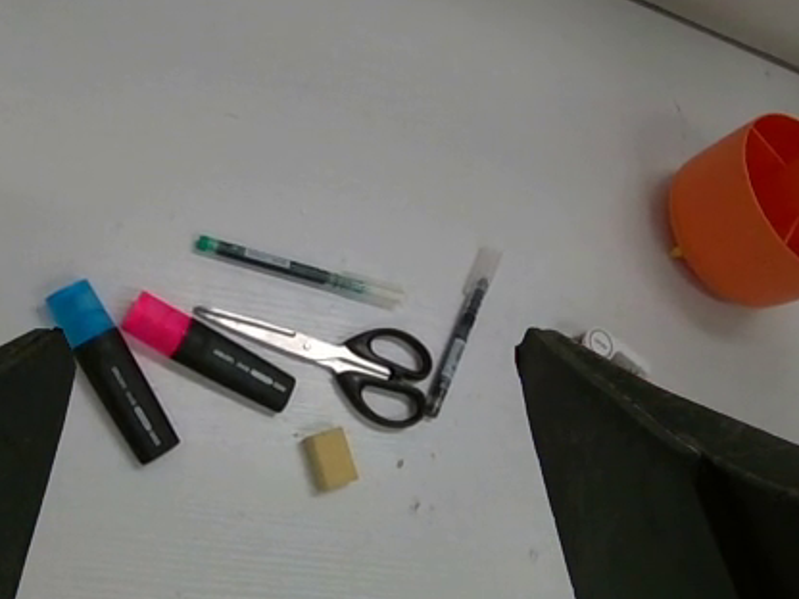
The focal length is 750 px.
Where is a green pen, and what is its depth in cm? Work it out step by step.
Location: (360, 288)
Edge pixels: (194, 244), (400, 299)
Apparent span = √((400 - 194)² + (299 - 244)²) = 213 px
Real span ≈ 14.2 cm
Distance = focal length × real span / apparent span = 750 × 14.2 / 213 = 50.0 cm
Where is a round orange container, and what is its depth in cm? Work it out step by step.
Location: (769, 208)
Edge pixels: (741, 130), (797, 297)
Apparent span = √((797 - 741)² + (297 - 130)²) = 176 px
Real span ≈ 13.6 cm
Distance = focal length × real span / apparent span = 750 × 13.6 / 176 = 58.0 cm
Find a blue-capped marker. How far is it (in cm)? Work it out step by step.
Location: (95, 338)
Edge pixels: (65, 288), (159, 455)
Apparent span = √((159 - 65)² + (455 - 288)²) = 192 px
Real span ≈ 10.2 cm
Distance = focal length × real span / apparent span = 750 × 10.2 / 192 = 39.8 cm
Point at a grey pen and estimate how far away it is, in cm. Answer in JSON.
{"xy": [486, 260], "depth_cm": 55.1}
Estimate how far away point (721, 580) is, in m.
0.08
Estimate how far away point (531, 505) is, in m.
0.49
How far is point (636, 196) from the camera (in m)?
0.65
